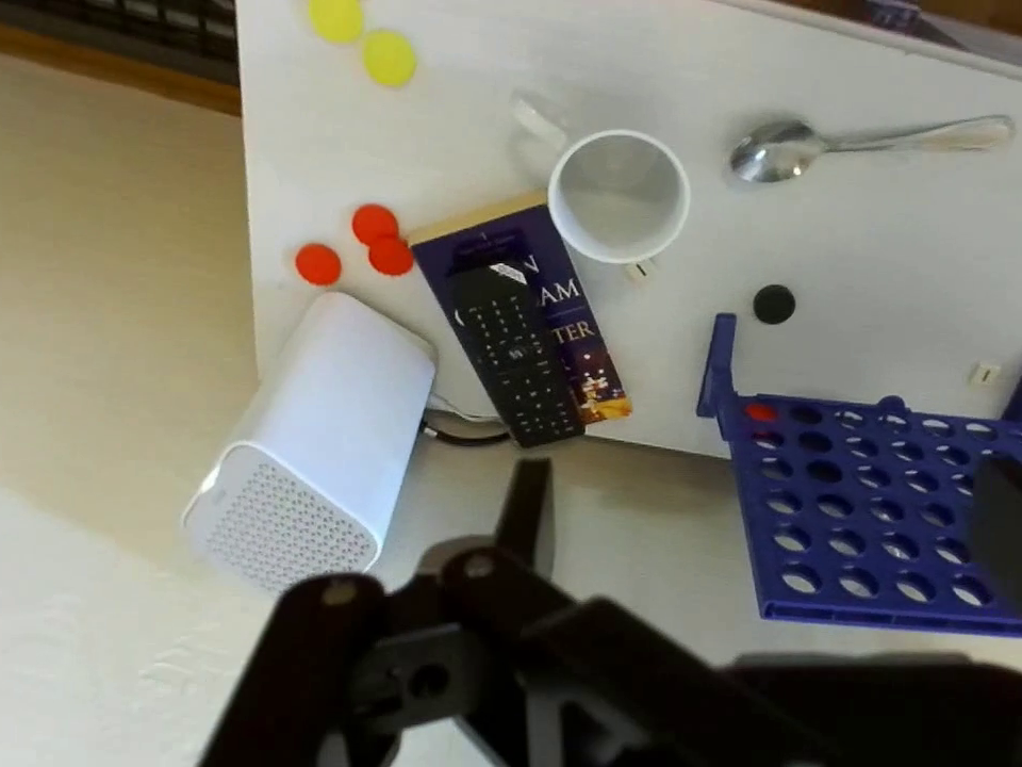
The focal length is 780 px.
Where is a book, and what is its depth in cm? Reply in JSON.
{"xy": [504, 232], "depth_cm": 54.0}
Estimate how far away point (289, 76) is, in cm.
50.6
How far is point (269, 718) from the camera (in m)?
0.09
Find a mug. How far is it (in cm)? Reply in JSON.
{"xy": [617, 177], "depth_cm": 53.0}
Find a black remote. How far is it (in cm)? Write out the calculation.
Location: (509, 339)
Edge pixels: (476, 371), (553, 339)
Apparent size = √((553 − 476)² + (371 − 339)²) = 83 px
True size ≈ 6.3 cm
Depth = focal length × true size ÷ apparent size = 780 × 6.3 ÷ 83 = 59.2 cm
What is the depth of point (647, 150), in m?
0.49
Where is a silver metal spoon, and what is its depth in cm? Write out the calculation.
Location: (773, 156)
Edge pixels: (729, 158), (1007, 116)
Apparent size = √((1007 − 729)² + (158 − 116)²) = 281 px
True size ≈ 18.9 cm
Depth = focal length × true size ÷ apparent size = 780 × 18.9 ÷ 281 = 52.5 cm
